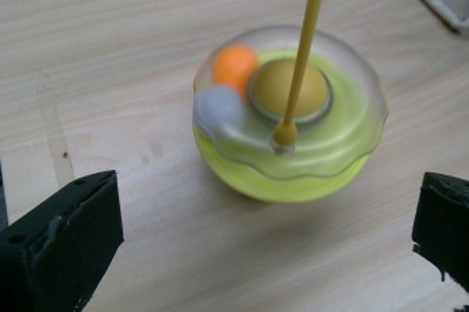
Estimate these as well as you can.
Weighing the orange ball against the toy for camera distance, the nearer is the toy.
